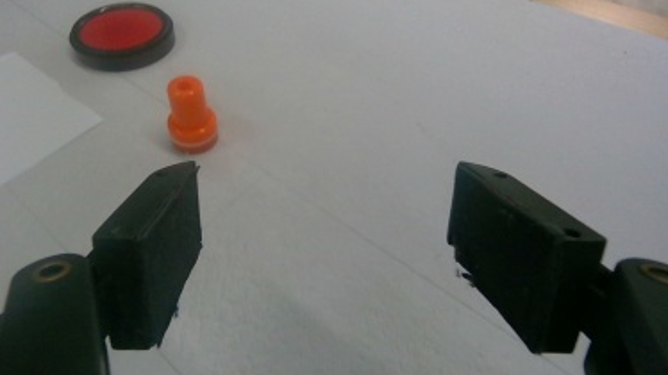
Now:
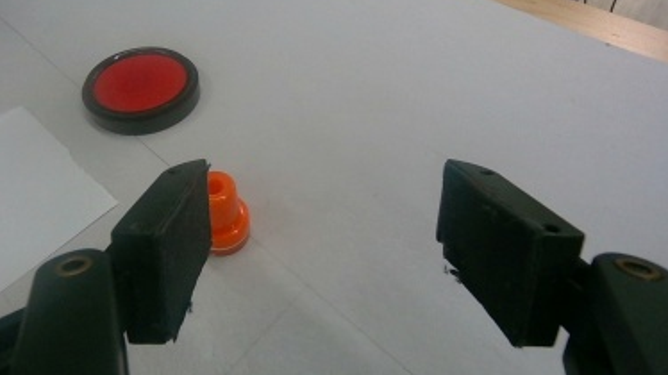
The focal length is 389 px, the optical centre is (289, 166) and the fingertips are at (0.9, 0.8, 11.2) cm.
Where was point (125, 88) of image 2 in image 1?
[108, 33]
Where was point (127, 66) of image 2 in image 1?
[110, 17]
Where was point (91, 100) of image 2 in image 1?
[78, 42]
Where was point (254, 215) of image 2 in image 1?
[222, 124]
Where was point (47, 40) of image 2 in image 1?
[34, 0]
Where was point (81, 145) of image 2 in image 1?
[69, 79]
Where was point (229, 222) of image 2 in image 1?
[197, 124]
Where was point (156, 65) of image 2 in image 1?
[135, 15]
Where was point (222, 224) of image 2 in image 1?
[192, 122]
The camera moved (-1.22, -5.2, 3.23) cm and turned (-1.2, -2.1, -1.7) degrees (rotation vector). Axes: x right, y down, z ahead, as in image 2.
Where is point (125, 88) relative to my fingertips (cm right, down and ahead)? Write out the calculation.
Match in image 1: (108, 33)
Lens distortion: small
Corrected for the turn = (108, 33) rotated by (1.2, 2.1, 1.7) degrees = (128, 21)
Disparity in y = 21 - 88 = -67 px
Pixels from centre = 21 - 166 = -145 px
Depth = (focal length * move down - pixels from centre * move ahead) / disparity = (389 * (-5.2) - (-145) * 3.23) / (-67) = (-2022.8 - (-468.35)) / (-67) = -1554.45 / (-67) = 23.2 cm
Right of the camera = (x - centre x) * depth / focal length = (125 - 289) * 23.2 / 389 = -9.8 cm
Down from the camera = (y - centre y) * depth / focal length = (88 - 166) * 23.2 / 389 = -4.7 cm
Offset = (right, down, depth) - fingertips = (-9.8, -4.7, 23.2) - (0.9, 0.8, 11.2) = (-10.7, -5.5, 12.0) cm
Would the fingertips close on that exact spot? no
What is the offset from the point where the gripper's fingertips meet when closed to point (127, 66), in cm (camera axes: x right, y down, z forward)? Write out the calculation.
Match in image 1: (110, 17)
Lens distortion: small
Corrected for the turn = (110, 17) rotated by (1.2, 2.1, 1.7) degrees = (130, 5)
Disparity in y = 5 - 66 = -61 px
Pixels from centre = 5 - 166 = -161 px
Depth = (focal length * move down - pixels from centre * move ahead) / disparity = (389 * (-5.2) - (-161) * 3.23) / (-61) = (-2022.8 - (-520.03)) / (-61) = -1502.77 / (-61) = 24.6 cm
Right of the camera = (x - centre x) * depth / focal length = (127 - 289) * 24.6 / 389 = -10.2 cm
Down from the camera = (y - centre y) * depth / focal length = (66 - 166) * 24.6 / 389 = -6.3 cm
Offset = (right, down, depth) - fingertips = (-10.2, -6.3, 24.6) - (0.9, 0.8, 11.2) = (-11.1, -7.1, 13.4) cm
Would the fingertips close on that exact spot? no
